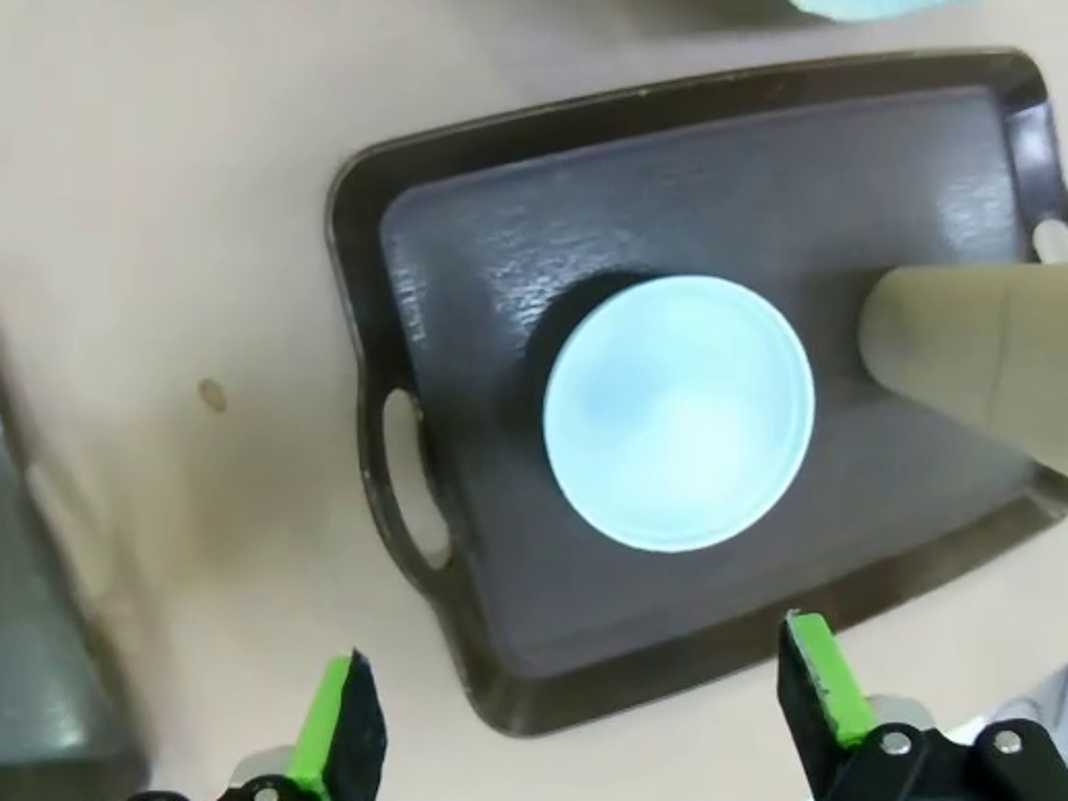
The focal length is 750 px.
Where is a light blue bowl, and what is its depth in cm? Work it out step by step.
Position in the image: (678, 411)
Edges: (522, 405), (813, 420)
Apparent size = sqrt((813 - 522)^2 + (420 - 405)^2) = 291 px
Physical size: about 13.5 cm
Distance = focal length * physical size / apparent size = 750 * 13.5 / 291 = 34.8 cm
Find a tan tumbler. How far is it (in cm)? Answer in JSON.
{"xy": [1035, 372], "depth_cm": 23.1}
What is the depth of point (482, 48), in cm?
31.7
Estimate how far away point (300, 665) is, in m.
0.35
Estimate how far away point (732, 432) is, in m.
0.32
